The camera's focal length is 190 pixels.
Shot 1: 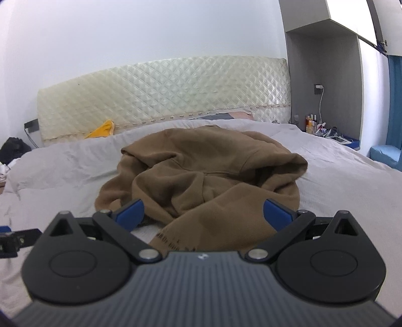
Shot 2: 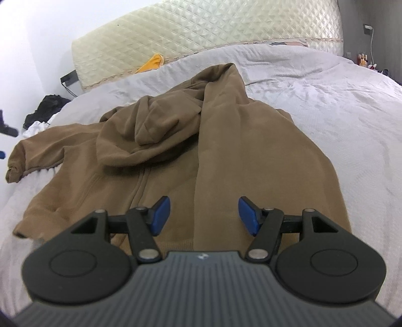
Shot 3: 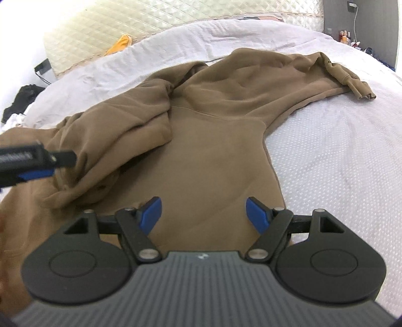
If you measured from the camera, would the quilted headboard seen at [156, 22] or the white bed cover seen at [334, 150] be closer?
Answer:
The white bed cover
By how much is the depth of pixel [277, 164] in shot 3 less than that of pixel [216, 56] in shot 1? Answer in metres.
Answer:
0.875 meters
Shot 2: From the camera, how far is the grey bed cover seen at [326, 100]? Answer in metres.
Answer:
~0.455 meters
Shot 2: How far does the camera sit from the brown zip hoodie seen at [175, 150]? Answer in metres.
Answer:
~0.324 meters
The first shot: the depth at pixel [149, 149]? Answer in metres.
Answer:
~0.589 meters
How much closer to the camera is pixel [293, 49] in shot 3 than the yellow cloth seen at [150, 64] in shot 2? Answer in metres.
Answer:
0.292 meters
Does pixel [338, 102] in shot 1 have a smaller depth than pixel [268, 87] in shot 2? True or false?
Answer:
False
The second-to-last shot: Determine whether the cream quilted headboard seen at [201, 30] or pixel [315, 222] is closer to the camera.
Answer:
Pixel [315, 222]
